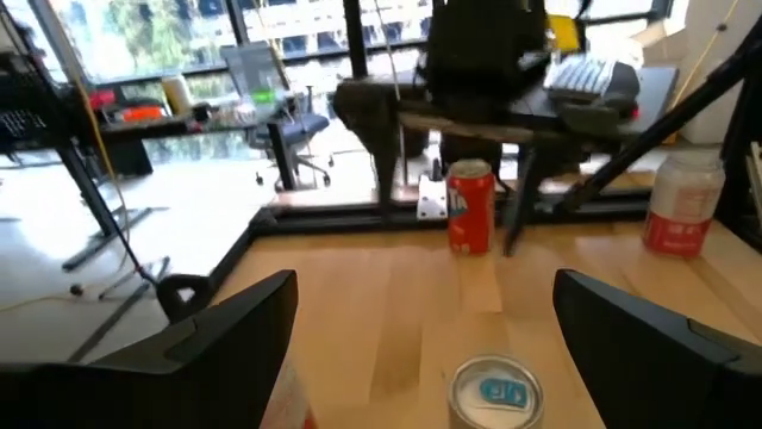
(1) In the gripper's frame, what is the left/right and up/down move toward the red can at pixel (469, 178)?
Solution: Right: 96 mm, down: 63 mm
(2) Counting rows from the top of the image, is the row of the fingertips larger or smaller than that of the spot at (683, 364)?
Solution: Smaller
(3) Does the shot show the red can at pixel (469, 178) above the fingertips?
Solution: Yes
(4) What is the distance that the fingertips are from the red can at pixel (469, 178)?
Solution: About 397 mm
